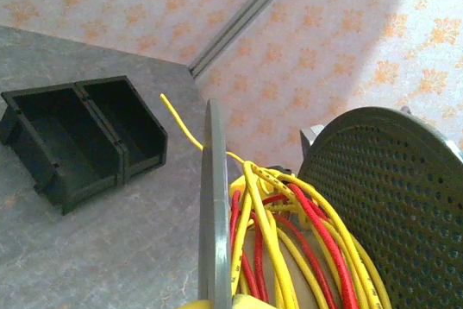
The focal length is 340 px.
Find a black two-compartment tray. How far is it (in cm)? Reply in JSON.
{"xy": [86, 135], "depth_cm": 57.0}
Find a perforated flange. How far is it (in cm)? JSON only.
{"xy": [414, 200], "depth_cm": 11.2}
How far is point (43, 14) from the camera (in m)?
0.631
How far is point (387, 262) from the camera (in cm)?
12.3
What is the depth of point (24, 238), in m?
0.464
